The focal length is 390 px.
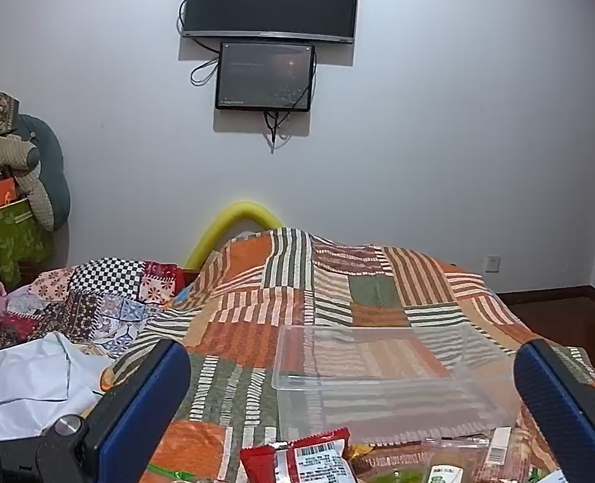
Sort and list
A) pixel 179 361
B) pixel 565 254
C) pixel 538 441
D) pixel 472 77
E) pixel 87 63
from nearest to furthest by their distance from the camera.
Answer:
pixel 179 361 → pixel 538 441 → pixel 87 63 → pixel 472 77 → pixel 565 254

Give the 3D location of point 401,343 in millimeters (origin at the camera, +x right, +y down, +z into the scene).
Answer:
(171, 172, 624)

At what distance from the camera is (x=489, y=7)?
1496 millimetres

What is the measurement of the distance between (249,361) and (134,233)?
4.558ft

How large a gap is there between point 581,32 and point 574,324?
5.533 ft

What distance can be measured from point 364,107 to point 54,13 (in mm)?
1603

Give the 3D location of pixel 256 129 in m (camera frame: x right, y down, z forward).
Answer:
(-0.182, -0.478, 1.625)

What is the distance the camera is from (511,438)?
28.0 cm

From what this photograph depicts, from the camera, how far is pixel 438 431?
1.166 ft

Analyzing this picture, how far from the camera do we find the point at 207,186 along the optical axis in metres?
1.68

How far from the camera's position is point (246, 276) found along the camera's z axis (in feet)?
2.71

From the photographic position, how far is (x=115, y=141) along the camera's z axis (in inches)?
62.59

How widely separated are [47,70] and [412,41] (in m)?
1.74

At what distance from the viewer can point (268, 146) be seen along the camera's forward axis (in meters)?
1.65

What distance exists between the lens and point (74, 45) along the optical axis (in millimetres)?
1440

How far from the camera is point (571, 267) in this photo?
1.97 m

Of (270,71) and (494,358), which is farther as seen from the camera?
(270,71)

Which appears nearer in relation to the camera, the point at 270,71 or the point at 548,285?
the point at 270,71

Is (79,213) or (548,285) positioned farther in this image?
(548,285)

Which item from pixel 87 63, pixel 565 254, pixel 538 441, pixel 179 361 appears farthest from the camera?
pixel 565 254

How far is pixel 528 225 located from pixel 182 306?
183.9 cm

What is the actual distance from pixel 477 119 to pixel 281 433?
175.4 centimetres

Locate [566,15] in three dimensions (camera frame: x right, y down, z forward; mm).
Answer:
(1437, -1267, 1504)
